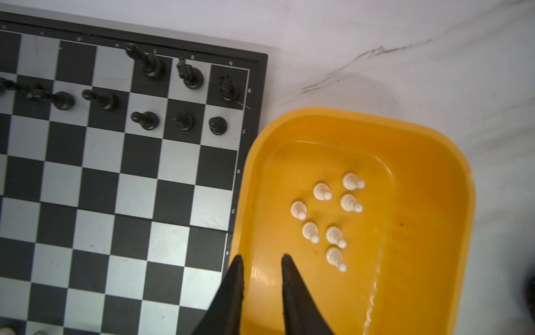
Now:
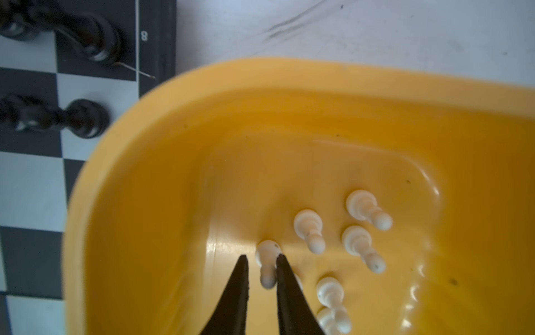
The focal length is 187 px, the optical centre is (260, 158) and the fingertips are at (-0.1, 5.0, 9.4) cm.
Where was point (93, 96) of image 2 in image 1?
[220, 116]
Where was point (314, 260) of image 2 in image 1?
[324, 215]
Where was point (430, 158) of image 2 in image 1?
[386, 156]
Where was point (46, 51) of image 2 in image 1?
[202, 94]
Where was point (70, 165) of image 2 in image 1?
[203, 148]
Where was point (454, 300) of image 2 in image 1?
[403, 235]
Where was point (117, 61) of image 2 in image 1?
[235, 100]
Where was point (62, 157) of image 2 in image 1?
[200, 144]
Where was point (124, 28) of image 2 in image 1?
[240, 87]
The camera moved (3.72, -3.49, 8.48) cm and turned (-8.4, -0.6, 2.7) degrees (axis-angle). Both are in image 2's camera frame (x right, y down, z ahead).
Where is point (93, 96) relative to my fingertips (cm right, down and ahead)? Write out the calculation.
In image 1: (220, 116)
Lens distortion: small
With the camera's turn undone = (220, 116) rotated by (8.4, 0.6, -2.7) degrees = (218, 88)
Disparity in x = 218 − 93 = 125 px
Pixels from centre = 218 − 260 = -42 px
Depth = (focal length × move right − pixels from centre × move ahead) ÷ disparity = (187 × 3.72 − (-42) × 8.48) ÷ 125 = (695.64 − (-356.16)) ÷ 125 = 1051.8 ÷ 125 = 8.4 cm
Right of the camera ≈ -7.5 cm
Down from the camera ≈ -2.6 cm
From the fingertips = (right, down, depth) − fingertips = (-7.5, -2.6, 8.4) − (-0.1, 5.0, 9.4) = (-7.4, -7.6, -1.0) cm
Would the fingertips close on that exact spot? no
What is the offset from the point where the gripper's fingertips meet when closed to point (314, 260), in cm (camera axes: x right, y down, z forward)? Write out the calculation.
In image 1: (324, 215)
Lens distortion: small
With the camera's turn undone = (324, 215) rotated by (8.4, 0.6, -2.7) degrees = (326, 183)
Disparity in y = 183 − 260 = -77 px
Pixels from centre = 183 − 158 = 25 px
Depth = (focal length × move down − pixels from centre × move ahead) ÷ disparity = (187 × (-3.49) − 25 × 8.48) ÷ (-77) = (-652.63 − 212) ÷ (-77) = -864.63 ÷ (-77) = 11.2 cm
Right of the camera ≈ 3.2 cm
Down from the camera ≈ 5.7 cm
From the fingertips = (right, down, depth) − fingertips = (3.2, 5.7, 11.2) − (-0.1, 5.0, 9.4) = (3.3, 0.7, 1.8) cm
Would the fingertips close on that exact spot? maybe
